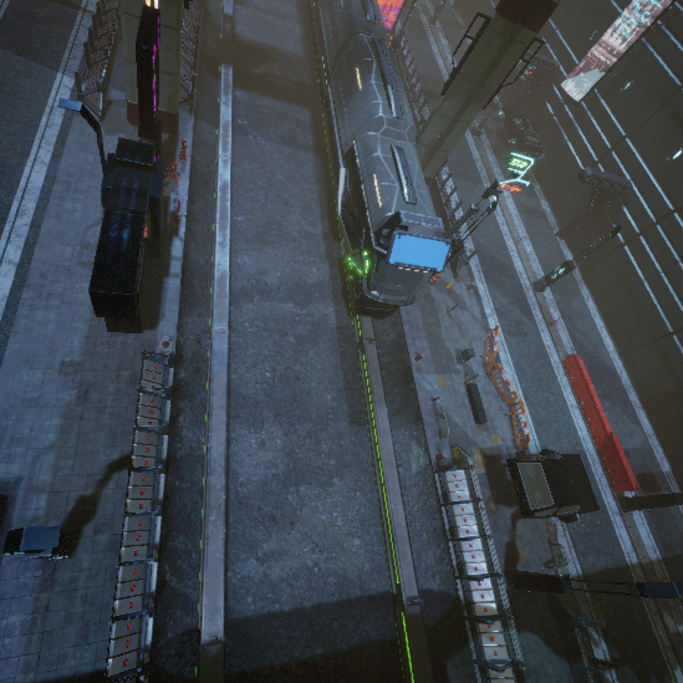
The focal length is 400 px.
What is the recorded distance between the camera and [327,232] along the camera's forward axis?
21392 mm

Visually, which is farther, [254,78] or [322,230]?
[254,78]

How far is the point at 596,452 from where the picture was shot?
20.2 m

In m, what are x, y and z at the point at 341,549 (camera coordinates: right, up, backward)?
(-0.03, -7.52, -14.64)

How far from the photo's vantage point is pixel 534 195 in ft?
96.1

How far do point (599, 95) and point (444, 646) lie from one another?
106 feet

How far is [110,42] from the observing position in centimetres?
1861

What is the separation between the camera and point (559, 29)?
29.8 meters

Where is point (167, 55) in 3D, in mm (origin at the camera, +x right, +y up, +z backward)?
(-7121, 11683, -15714)

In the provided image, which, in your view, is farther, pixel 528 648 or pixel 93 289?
pixel 528 648

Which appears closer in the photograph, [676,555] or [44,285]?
[44,285]

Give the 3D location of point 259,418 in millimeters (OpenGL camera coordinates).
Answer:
(-3241, -2999, -15562)

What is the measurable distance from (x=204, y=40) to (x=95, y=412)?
2368 centimetres

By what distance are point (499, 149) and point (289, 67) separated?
16622 millimetres

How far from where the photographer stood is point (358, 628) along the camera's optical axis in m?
13.8

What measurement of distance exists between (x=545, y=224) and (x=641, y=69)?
9.84 meters

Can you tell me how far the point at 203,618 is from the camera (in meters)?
11.6

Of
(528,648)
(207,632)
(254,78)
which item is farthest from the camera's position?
(254,78)

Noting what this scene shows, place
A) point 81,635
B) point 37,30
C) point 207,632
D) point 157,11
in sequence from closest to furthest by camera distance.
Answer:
point 81,635
point 207,632
point 157,11
point 37,30

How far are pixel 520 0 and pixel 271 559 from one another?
22.9 metres

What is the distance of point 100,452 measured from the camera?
12096 millimetres

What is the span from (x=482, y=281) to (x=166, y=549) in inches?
769

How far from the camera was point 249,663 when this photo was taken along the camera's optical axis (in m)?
12.2
